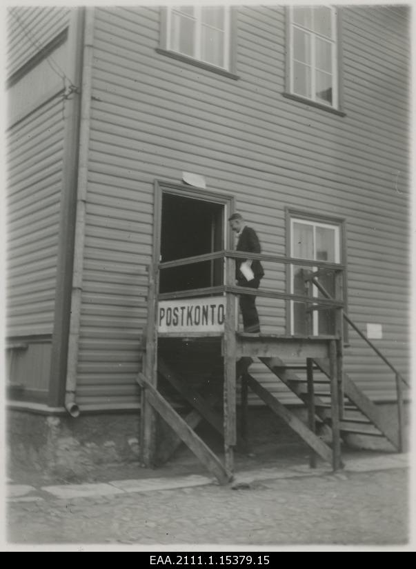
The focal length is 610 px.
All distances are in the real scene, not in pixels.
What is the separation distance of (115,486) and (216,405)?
100 inches

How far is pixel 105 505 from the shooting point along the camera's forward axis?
19.0 feet

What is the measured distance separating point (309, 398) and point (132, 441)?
2357 mm

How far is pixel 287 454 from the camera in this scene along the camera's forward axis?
8.98 meters

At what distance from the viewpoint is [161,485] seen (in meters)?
6.71

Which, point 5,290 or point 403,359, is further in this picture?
point 403,359

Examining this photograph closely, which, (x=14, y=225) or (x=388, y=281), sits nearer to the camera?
(x=14, y=225)

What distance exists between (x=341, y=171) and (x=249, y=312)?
431cm

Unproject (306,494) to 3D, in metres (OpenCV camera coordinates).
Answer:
(1.05, 2.23, 6.46)

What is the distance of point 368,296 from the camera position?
10.9m

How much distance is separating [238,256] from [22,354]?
3501 mm

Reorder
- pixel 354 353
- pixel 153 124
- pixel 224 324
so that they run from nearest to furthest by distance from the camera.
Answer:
pixel 224 324
pixel 153 124
pixel 354 353

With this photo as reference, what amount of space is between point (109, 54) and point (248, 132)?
253 centimetres

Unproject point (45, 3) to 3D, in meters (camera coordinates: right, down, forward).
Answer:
(-2.32, -4.02, 8.70)

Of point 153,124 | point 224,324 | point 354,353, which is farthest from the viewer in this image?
point 354,353

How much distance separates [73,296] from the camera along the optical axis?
7336 mm

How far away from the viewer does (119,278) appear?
7.78 meters

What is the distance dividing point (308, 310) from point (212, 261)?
5.26 ft

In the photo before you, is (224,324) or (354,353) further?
(354,353)

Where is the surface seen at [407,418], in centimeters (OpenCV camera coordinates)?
(364, 245, 1109)

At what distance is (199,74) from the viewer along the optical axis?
9.03m

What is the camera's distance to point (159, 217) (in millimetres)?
8242

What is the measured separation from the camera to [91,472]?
713cm
